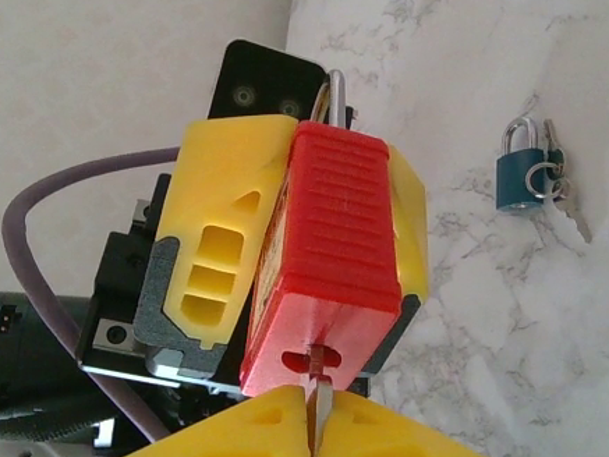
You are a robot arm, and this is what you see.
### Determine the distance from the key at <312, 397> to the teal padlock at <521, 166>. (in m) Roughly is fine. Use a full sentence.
The key at <312, 397> and the teal padlock at <521, 166> sit about 0.19 m from each other.

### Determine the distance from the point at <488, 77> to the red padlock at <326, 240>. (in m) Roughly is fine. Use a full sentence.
The point at <488, 77> and the red padlock at <326, 240> sit about 0.23 m from each other.

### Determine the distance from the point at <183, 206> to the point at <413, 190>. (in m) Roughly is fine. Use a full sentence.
The point at <183, 206> and the point at <413, 190> sit about 0.05 m from each other.

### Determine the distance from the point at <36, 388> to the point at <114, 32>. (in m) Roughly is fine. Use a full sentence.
The point at <36, 388> and the point at <114, 32> sit about 0.58 m from each other.

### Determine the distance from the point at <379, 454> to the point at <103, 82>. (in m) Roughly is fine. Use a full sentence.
The point at <379, 454> and the point at <103, 82> sit about 0.70 m from each other.

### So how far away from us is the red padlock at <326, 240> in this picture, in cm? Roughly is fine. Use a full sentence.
From the lens, the red padlock at <326, 240> is about 9 cm away.

